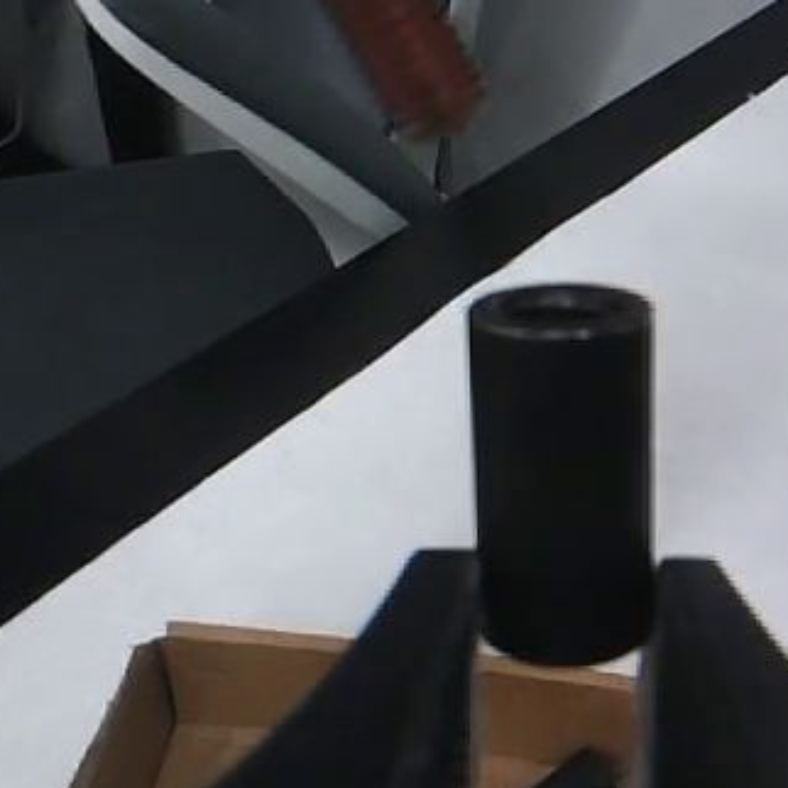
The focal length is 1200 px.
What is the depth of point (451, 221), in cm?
58.6
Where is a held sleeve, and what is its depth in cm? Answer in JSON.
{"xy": [564, 449], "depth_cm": 11.1}
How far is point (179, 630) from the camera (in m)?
0.358
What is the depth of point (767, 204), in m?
0.611
